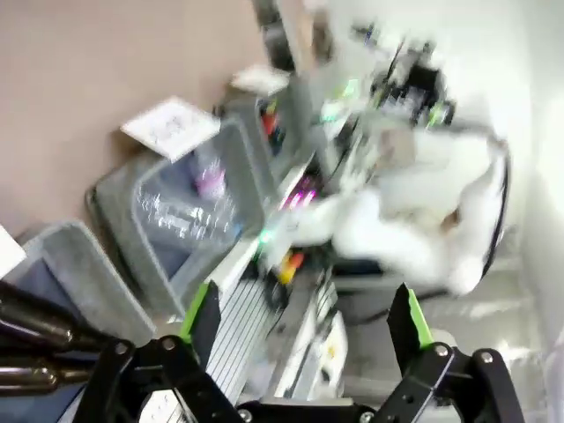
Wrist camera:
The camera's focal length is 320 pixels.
depth from camera for the point at x=555, y=124
(in centimetres) Round it. Number only.
160
please estimate depth for the point at x=100, y=405
(in centimetres) Round it. Number only.
7
what is distance of the point at x=241, y=186 to the camera
(in centimetres) Round it. Number only.
62
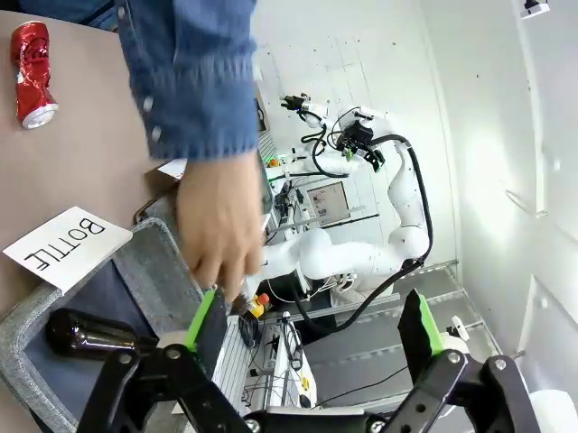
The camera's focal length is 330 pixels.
depth from camera for the point at x=523, y=415
(in centimetres) Round it. Number only.
7
please estimate depth for the point at x=424, y=408
(in centimetres) Round it. Number only.
8
what is distance of the point at x=209, y=391 to the camera
(in centimetres) Round it. Number only.
9
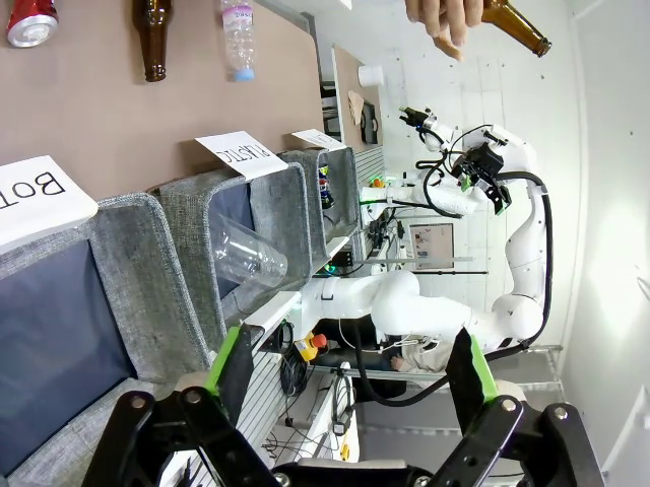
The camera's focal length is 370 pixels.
depth from camera for the point at x=220, y=114
(in centimetres) Round it. Number only.
57
please estimate depth for the point at x=451, y=114
(in centimetres) Round it. Number only.
234
what is distance of the point at x=464, y=79 to the camera
(in centimetres) Round it. Number only.
222
